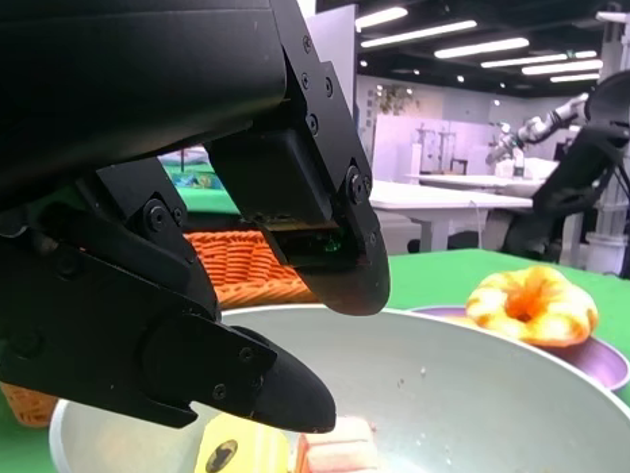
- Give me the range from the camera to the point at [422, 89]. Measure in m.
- 5.50 m
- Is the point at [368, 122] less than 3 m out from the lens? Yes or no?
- no
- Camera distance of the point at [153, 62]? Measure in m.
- 0.07 m
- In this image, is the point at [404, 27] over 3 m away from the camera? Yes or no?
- yes
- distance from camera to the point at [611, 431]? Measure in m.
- 0.18 m
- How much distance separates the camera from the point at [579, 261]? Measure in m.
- 2.82 m
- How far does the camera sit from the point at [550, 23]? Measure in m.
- 4.95 m
